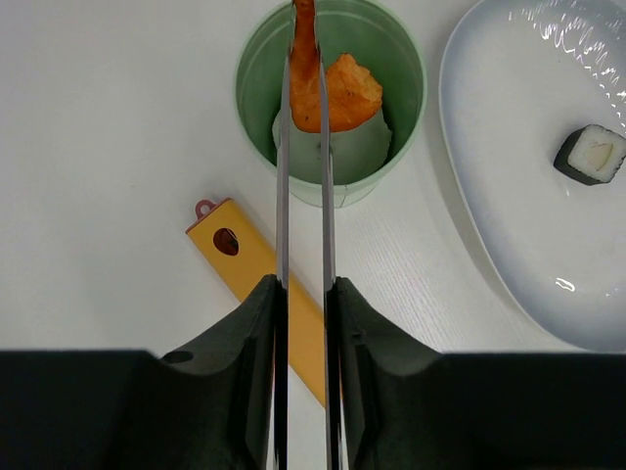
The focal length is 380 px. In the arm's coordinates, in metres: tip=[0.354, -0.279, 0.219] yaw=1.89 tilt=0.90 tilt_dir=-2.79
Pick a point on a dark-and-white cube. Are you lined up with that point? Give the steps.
Dark-and-white cube: pixel (591, 155)
Spot straight below the gripper: (319, 266)
Gap right in the image ≈ 0.227 m
Gap up in the image ≈ 0.097 m
Image right, in the arm's axes = (cos(yaw), sin(yaw)) = (cos(1.89), sin(1.89)) = (-0.314, 0.949)
Image up, in the arm's axes = (-sin(yaw), cos(yaw)) = (-0.949, -0.314)
Move = gap right × image right + gap up × image up = 0.227 × (-0.314, 0.949) + 0.097 × (-0.949, -0.314) = (-0.163, 0.185) m
Target = tip + move = (0.354, -0.279) + (-0.163, 0.185) = (0.191, -0.094) m
Length of the move = √((-0.163)² + 0.185²) = 0.247 m
Lined up (within 0.02 m)? 0.247 ≥ 0.02, so no
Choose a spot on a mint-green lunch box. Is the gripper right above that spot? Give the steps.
Mint-green lunch box: pixel (257, 112)
Spot straight below the gripper: (319, 266)
Gap right in the image ≈ -0.038 m
Gap up in the image ≈ 0.099 m
Image right, in the arm's axes = (cos(yaw), sin(yaw)) = (cos(1.89), sin(1.89)) = (-0.314, 0.949)
Image up, in the arm's axes = (-sin(yaw), cos(yaw)) = (-0.949, -0.314)
Move = gap right × image right + gap up × image up = -0.038 × (-0.314, 0.949) + 0.099 × (-0.949, -0.314) = (-0.082, -0.067) m
Target = tip + move = (0.354, -0.279) + (-0.082, -0.067) = (0.272, -0.346) m
Length of the move = √((-0.082)² + (-0.067)²) = 0.106 m
Lined up (within 0.02 m)? 0.106 ≥ 0.02, so no
